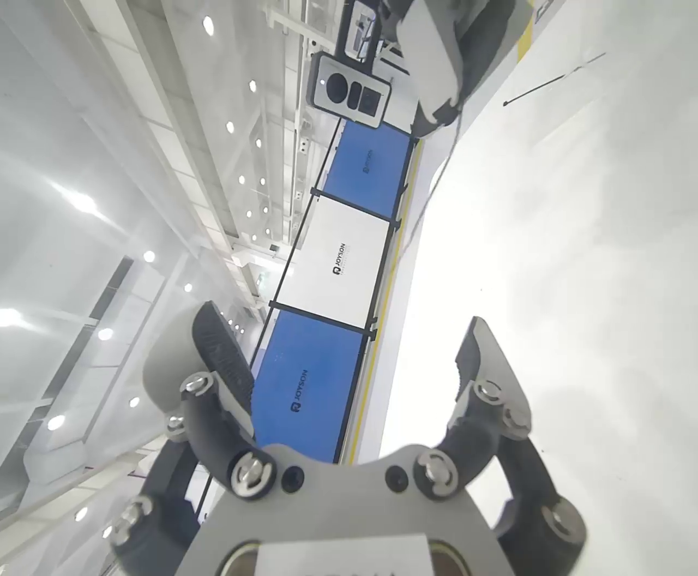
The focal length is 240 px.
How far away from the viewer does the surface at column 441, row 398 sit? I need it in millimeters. about 301mm
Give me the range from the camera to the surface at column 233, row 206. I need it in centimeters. about 518.3cm
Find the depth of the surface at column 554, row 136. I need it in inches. about 11.1in
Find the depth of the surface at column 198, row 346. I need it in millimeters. about 84mm
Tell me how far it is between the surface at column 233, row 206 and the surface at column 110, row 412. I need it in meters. about 4.310m
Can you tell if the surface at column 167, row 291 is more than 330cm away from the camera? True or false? true
